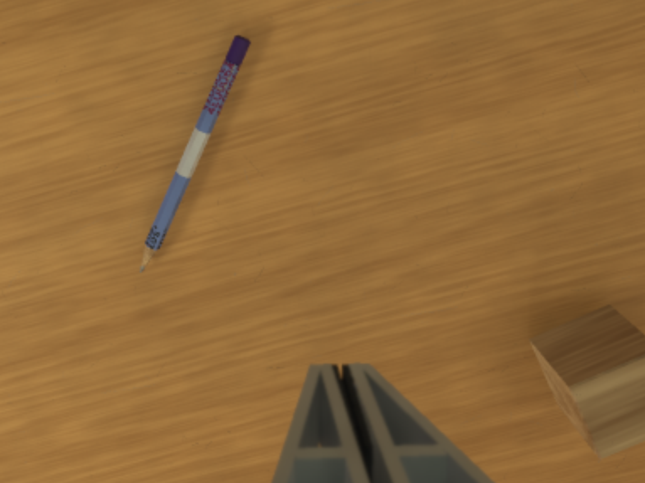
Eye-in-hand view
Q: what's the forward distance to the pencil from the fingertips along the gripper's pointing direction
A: 25.5 centimetres
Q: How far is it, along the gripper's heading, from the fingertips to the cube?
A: 21.3 centimetres
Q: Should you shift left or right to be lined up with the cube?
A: right
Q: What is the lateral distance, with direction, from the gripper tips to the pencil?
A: 3.3 centimetres to the left
